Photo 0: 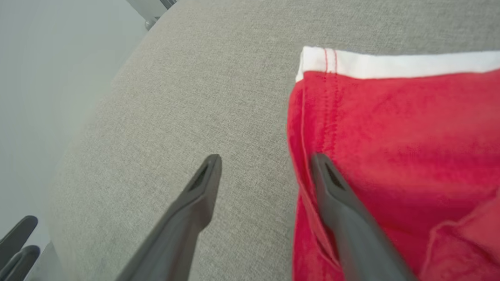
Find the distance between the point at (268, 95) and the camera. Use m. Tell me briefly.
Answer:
Roughly 0.197 m.
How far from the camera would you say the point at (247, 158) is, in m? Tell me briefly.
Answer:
Roughly 0.179 m from the viewpoint.
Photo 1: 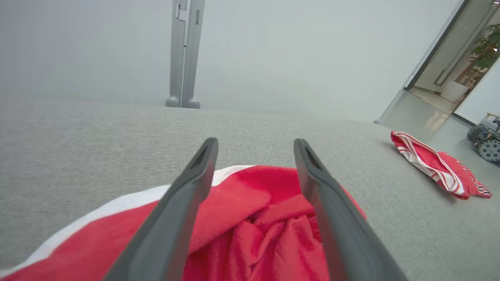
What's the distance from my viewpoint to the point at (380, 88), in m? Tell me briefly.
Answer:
0.877 m from the camera.
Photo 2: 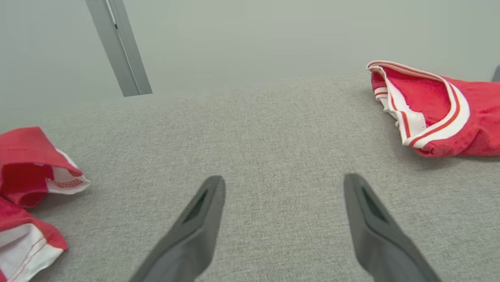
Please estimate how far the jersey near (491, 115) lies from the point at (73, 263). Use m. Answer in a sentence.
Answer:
It's about 0.363 m.
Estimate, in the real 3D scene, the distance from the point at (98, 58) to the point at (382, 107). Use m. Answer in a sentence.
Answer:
I get 0.662 m.
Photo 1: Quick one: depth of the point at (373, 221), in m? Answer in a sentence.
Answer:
The depth is 0.229 m.
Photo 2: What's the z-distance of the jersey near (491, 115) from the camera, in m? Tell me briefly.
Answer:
0.256 m from the camera.
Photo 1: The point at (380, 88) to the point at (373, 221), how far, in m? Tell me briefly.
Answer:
Best guess: 0.860 m.
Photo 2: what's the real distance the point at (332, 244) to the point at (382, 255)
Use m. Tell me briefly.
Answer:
Straight line: 0.132 m.
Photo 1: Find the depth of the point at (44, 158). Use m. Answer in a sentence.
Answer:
I'd estimate 0.184 m.
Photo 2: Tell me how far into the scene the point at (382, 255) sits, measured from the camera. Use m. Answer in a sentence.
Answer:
It's 0.070 m away.
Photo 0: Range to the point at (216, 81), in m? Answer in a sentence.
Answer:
The depth is 0.240 m.
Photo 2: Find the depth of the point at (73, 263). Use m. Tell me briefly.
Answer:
0.205 m or so.
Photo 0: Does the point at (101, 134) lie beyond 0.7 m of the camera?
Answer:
No.
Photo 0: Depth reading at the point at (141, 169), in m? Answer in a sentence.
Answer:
I'd estimate 0.245 m.
